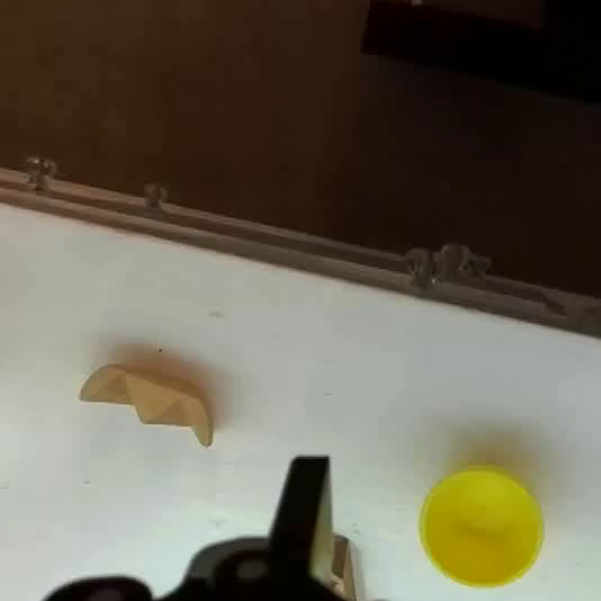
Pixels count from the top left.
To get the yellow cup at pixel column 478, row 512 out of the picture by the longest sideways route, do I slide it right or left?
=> left
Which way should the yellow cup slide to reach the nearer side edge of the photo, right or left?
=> right
